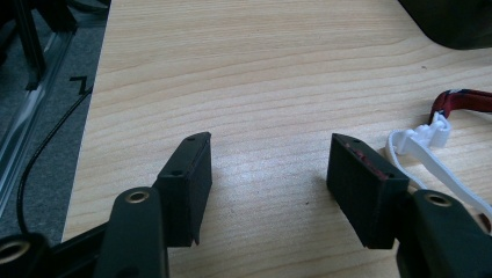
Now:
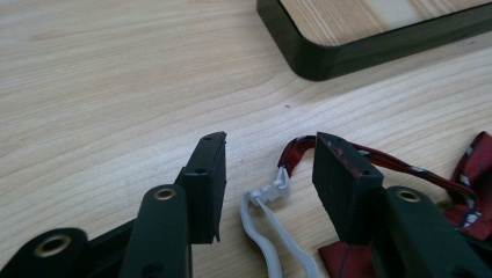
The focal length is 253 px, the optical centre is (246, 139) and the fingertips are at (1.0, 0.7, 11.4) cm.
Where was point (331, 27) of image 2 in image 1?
out of view
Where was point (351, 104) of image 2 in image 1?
out of view
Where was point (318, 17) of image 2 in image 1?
out of view
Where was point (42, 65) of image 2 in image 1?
[172, 0]
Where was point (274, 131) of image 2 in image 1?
[412, 87]
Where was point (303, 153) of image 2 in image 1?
[451, 110]
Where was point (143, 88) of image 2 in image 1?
[268, 30]
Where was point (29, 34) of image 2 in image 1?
out of view
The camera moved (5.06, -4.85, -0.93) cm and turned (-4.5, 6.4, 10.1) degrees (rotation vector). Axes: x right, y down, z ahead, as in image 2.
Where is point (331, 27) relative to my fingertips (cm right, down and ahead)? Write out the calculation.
Match in image 1: out of view, so can't triangulate
Depth by eye ≈ 17.9 cm
Right of the camera = (x − centre x) × depth / focal length = (331 − 246) × 17.9 / 253 = 6.0 cm
Down from the camera = (y − centre y) × depth / focal length = (27 − 139) × 17.9 / 253 = -7.9 cm
Offset = (right, down, depth) − fingertips = (6.0, -7.9, 17.9) − (1.0, 0.7, 11.4) = (5.0, -8.6, 6.5) cm
Between the fingers? no
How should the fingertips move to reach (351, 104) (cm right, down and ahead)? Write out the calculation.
Match in image 1: out of view, so can't triangulate
Depth by eye ≈ 16.1 cm
Right of the camera = (x − centre x) × depth / focal length = (351 − 246) × 16.1 / 253 = 6.7 cm
Down from the camera = (y − centre y) × depth / focal length = (104 − 139) × 16.1 / 253 = -2.2 cm
Offset = (right, down, depth) − fingertips = (6.7, -2.2, 16.1) − (1.0, 0.7, 11.4) = (5.7, -2.9, 4.7) cm
Between the fingers? no
